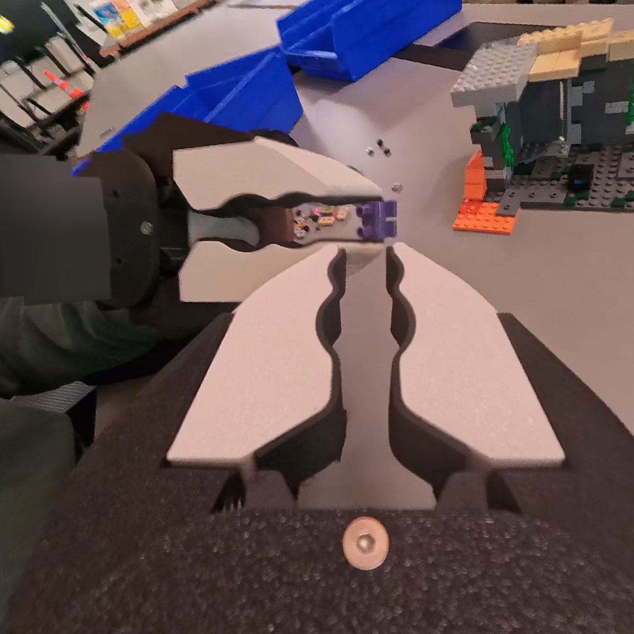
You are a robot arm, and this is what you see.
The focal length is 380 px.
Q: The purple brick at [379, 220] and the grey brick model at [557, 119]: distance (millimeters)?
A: 271
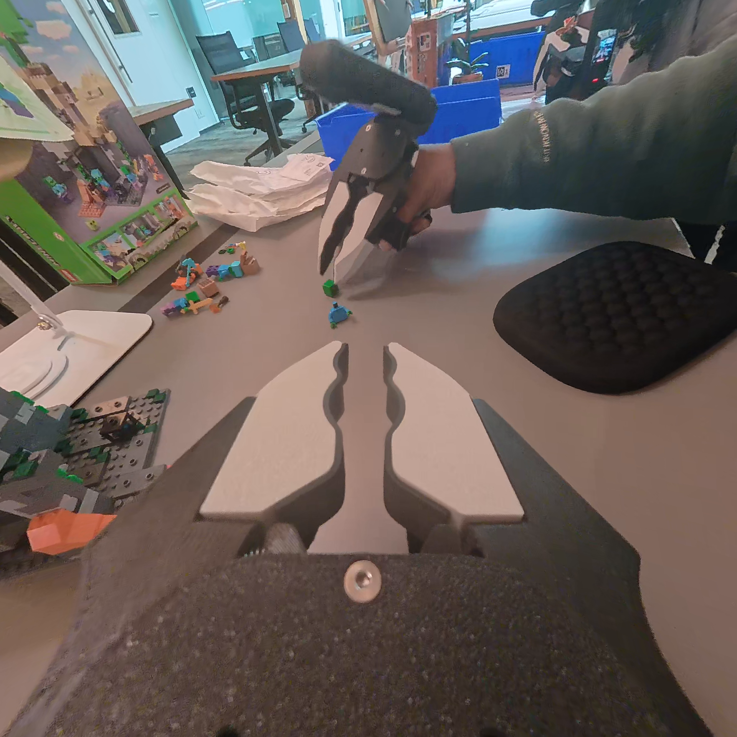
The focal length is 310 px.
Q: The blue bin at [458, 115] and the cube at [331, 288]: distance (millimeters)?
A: 351
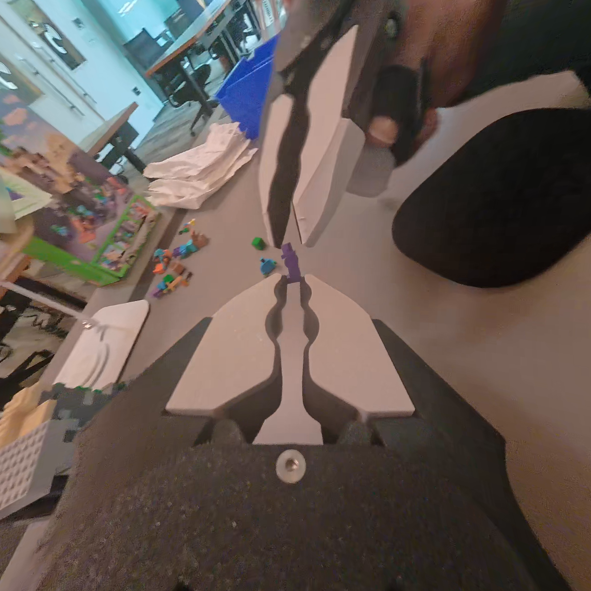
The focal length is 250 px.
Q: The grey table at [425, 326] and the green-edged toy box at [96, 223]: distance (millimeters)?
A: 556
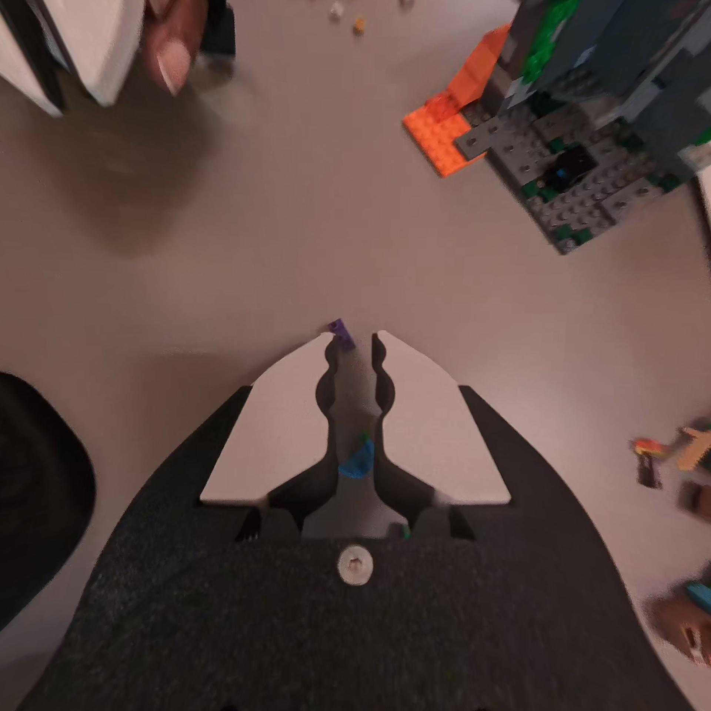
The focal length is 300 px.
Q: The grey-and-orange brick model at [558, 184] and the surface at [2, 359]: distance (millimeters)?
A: 342
